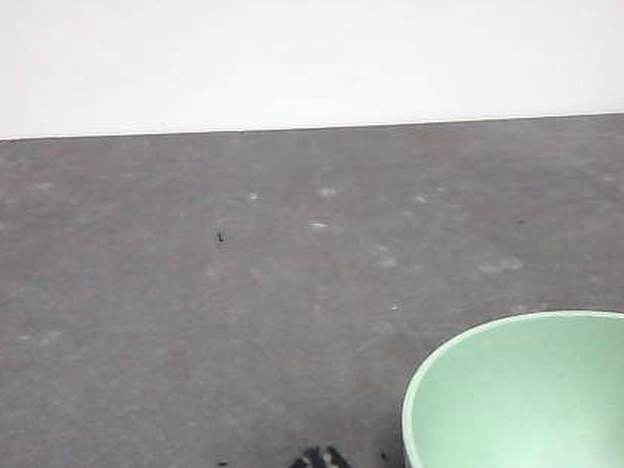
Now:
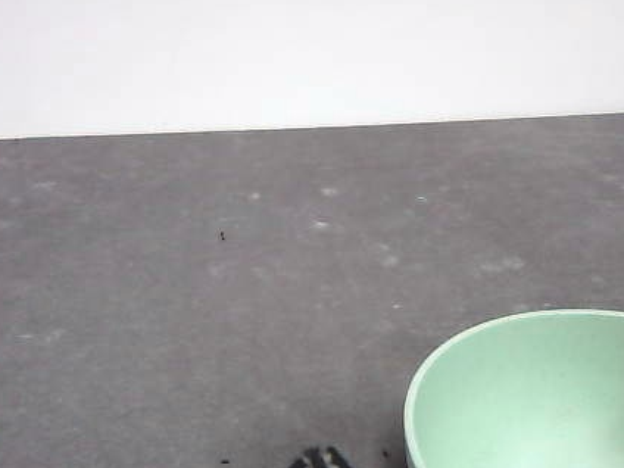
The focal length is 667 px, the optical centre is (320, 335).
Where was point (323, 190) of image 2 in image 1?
[321, 191]
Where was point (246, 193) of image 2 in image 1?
[244, 194]
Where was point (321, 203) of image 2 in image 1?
[319, 204]
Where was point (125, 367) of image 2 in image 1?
[123, 368]
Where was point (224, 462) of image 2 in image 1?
[221, 465]
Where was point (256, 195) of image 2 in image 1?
[254, 195]
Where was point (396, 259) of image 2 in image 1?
[394, 260]
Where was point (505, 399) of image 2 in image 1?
[504, 401]
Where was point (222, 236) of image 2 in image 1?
[220, 237]
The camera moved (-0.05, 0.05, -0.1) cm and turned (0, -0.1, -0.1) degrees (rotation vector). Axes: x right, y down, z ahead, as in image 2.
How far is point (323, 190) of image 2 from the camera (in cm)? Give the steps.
In image 1: (321, 191)
Lens distortion: small
Without the rotation = (321, 191) rotated by (0, 0.1, 0.1) degrees = (322, 191)
Disparity in x = 322 − 323 = -1 px, too small to triangulate
Depth ≈ 59.9 cm
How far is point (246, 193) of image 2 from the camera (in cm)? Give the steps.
In image 1: (244, 194)
Lens distortion: small
Without the rotation = (244, 194) rotated by (0, 0.1, 0.1) degrees = (245, 194)
Disparity in x = 245 − 246 = -1 px, too small to triangulate
Depth ≈ 59.2 cm
